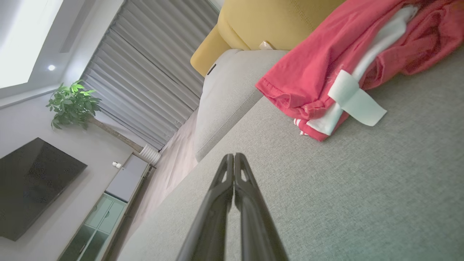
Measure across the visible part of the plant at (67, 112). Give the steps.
Real size ≈ 78.2 cm
Endpoints: (55, 128), (86, 90)
Size in pixels = √((86 - 55)² + (128 - 90)²) = 49 px
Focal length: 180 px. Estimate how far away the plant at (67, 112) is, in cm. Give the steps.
Distance = focal length × real size / size in pixels = 180 × 78.2 / 49 = 287.3 cm
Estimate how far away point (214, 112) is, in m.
0.753
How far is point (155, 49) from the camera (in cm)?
328.4
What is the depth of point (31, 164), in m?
2.029
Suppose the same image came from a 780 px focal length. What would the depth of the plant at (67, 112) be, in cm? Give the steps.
Distance = focal length × real size / size in pixels = 780 × 78.2 / 49 = 1244.8 cm
